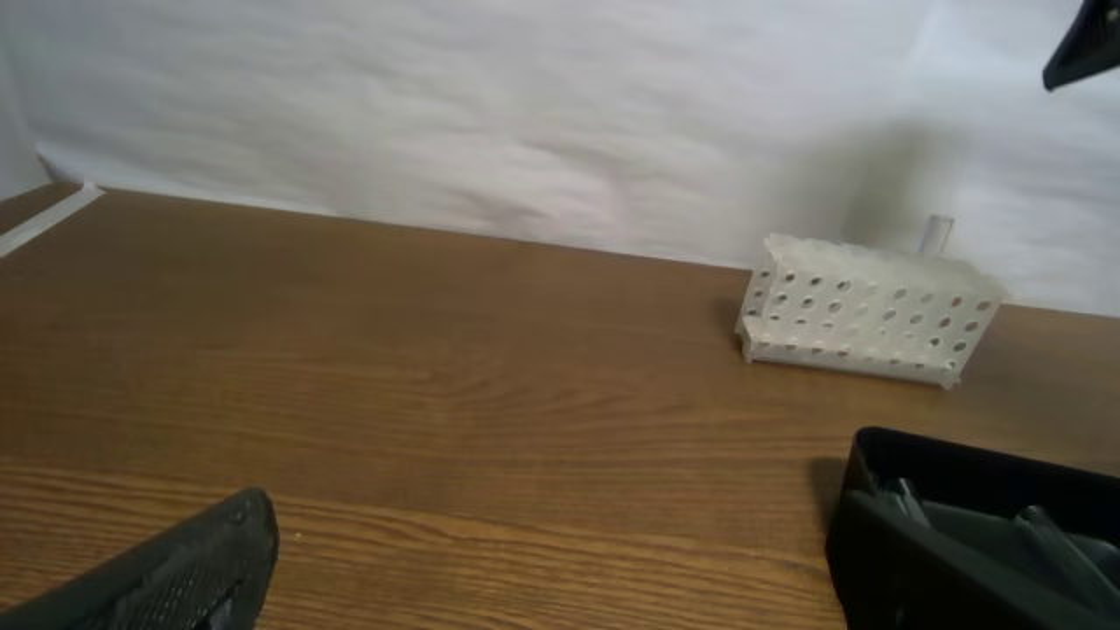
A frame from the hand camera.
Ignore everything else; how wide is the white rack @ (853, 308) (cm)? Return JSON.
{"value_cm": 10.2}
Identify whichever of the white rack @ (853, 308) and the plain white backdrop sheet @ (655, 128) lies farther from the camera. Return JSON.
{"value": "plain white backdrop sheet"}
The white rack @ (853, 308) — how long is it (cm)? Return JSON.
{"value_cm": 18.4}
